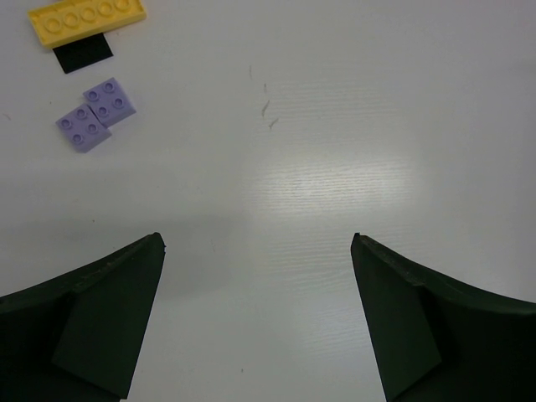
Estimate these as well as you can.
If a pan meant to centre the yellow brick near (x=62, y=23) went the right way but far too far, which edge of the view would the yellow brick near (x=62, y=23) drift toward, right or left?
(1) left (2) right
2
Which side of the frame should the arm head for if it wants to touch the yellow brick near (x=62, y=23): left or right?
(1) right (2) left
2
